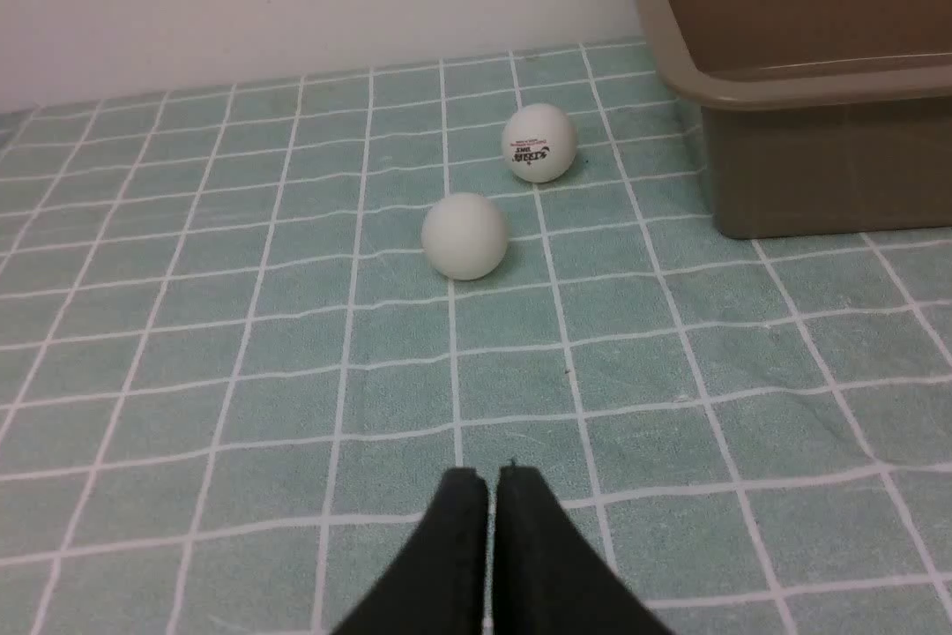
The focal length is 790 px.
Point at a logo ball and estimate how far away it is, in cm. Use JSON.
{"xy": [539, 142], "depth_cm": 40.6}
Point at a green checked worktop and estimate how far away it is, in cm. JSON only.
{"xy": [170, 352], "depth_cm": 34.8}
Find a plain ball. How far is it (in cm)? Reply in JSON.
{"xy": [465, 235], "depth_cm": 35.1}
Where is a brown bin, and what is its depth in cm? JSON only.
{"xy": [858, 168], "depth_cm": 33.3}
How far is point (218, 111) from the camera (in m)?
0.522
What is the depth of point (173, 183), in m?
0.457
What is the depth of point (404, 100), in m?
0.514
